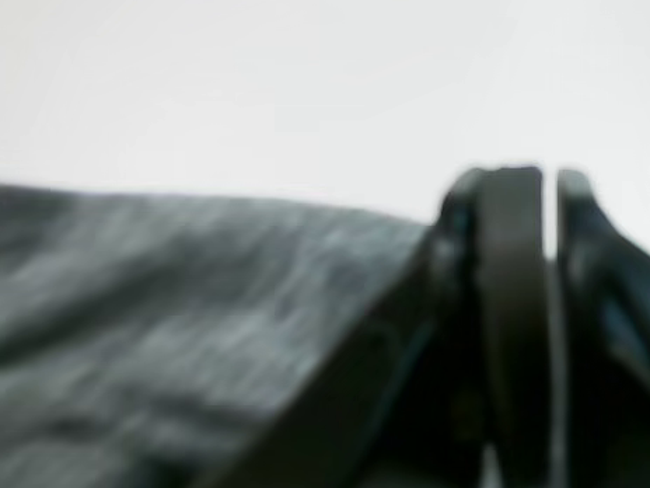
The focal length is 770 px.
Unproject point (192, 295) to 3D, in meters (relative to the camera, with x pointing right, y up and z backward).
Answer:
(-0.028, -0.012, -0.188)

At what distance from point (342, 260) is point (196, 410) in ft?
0.15

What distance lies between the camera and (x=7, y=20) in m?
0.22

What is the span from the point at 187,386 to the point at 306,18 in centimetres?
10.5

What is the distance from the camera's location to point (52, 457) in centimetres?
17.6

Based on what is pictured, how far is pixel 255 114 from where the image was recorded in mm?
207

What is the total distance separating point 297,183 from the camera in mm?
197

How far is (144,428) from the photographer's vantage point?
0.573 feet

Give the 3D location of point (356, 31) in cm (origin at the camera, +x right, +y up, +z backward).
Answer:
(1.0, 5.8, -22.1)

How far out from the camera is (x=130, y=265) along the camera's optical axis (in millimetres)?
188

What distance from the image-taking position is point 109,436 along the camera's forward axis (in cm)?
17.5

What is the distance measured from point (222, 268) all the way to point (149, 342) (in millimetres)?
22

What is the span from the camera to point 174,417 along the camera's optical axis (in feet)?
0.57

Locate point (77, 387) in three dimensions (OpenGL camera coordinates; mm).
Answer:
(-49, -30, -180)

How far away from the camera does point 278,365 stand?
17.7 centimetres
